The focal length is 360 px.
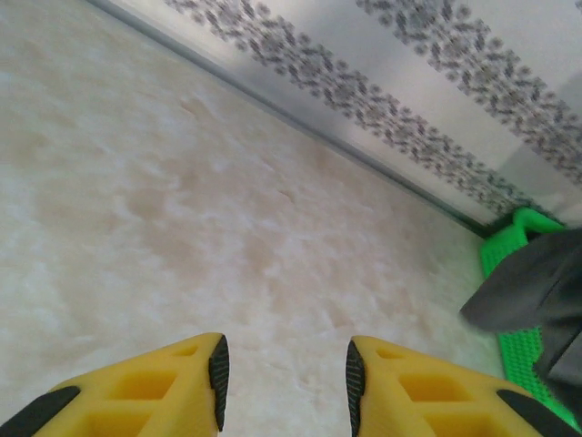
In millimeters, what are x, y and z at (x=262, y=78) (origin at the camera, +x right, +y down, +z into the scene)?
(-31, -197, 493)

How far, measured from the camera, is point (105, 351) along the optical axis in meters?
0.29

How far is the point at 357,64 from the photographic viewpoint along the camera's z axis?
45.7cm

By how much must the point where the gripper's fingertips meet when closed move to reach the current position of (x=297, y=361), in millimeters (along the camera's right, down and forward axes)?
(13, 118, 295)

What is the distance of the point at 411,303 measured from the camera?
1.711 ft

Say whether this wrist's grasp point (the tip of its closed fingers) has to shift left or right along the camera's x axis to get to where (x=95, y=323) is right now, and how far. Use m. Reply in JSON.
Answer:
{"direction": "left", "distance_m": 0.160}

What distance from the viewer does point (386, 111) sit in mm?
516

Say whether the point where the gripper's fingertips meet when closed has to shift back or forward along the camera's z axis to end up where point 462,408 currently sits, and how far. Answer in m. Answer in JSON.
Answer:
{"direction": "back", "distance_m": 0.035}

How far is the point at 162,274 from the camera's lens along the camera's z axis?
1.127 ft

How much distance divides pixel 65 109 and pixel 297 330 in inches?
13.05

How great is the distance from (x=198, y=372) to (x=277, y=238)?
36.3cm

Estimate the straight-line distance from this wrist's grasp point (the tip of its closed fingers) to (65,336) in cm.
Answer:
26.7

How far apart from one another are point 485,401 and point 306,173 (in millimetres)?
449

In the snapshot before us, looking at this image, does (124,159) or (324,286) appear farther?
(324,286)

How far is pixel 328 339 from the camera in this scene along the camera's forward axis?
1.380 feet

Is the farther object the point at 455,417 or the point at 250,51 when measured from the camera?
the point at 250,51

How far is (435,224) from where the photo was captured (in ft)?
2.06

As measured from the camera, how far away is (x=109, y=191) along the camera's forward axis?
34.4cm

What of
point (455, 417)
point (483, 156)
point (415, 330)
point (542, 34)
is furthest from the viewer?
point (483, 156)

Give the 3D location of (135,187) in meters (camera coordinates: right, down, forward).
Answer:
(-0.150, -0.035, 0.360)

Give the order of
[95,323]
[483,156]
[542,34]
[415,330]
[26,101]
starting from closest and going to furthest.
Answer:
[95,323]
[26,101]
[542,34]
[415,330]
[483,156]

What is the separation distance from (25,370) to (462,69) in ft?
1.79

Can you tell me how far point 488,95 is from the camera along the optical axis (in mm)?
470

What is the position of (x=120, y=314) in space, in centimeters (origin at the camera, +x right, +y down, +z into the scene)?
(-14.4, 8.1, 31.1)

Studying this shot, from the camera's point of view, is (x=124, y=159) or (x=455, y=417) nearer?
(x=455, y=417)

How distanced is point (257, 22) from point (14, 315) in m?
0.39

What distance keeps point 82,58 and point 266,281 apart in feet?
1.02
